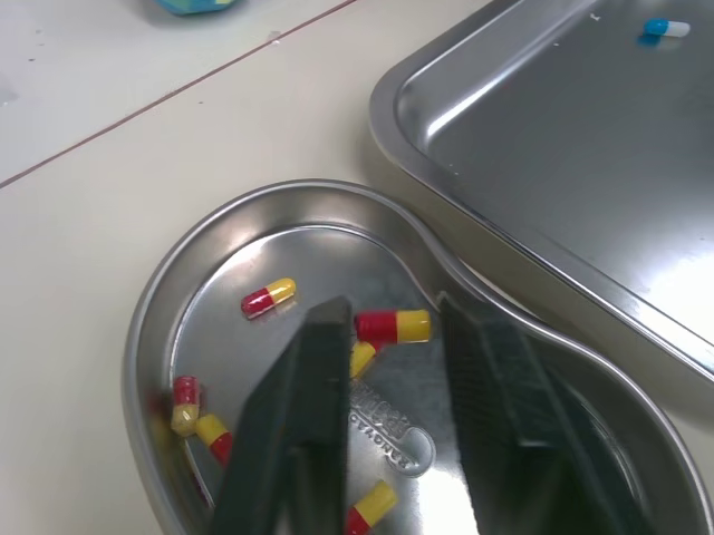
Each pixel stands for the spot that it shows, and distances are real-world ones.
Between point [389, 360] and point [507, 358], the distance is 8.2 cm.
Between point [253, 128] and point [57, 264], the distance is 10.1 cm.
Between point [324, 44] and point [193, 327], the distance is 17.5 cm.
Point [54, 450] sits 13.2 cm from the camera.
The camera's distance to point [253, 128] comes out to 20.6 cm.
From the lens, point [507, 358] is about 7.1 cm away.
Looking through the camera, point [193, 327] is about 15.1 cm away.
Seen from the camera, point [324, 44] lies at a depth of 24.1 cm.
